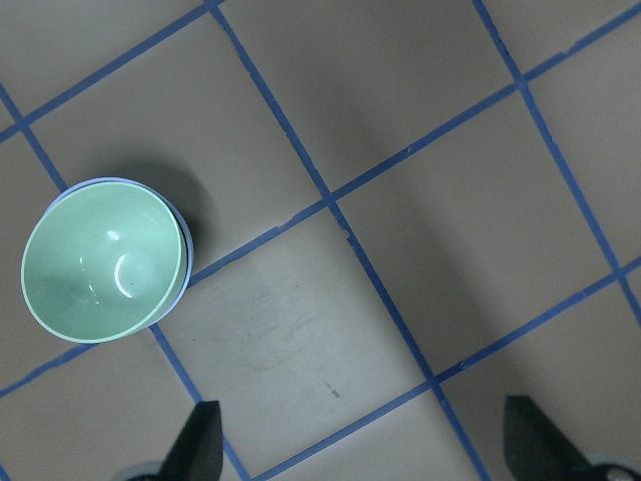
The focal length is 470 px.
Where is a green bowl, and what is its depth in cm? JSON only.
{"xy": [100, 266], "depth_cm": 47.4}
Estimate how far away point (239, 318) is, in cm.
51.9
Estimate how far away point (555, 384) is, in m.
0.535
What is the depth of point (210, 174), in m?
0.499
